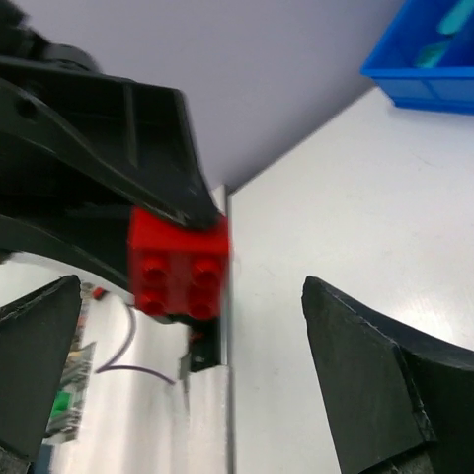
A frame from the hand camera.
The gripper's remaining advance to be level with the blue container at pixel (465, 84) is 31 centimetres.
The lateral shift required before the jaws line up with the blue container is 28 centimetres to the right.
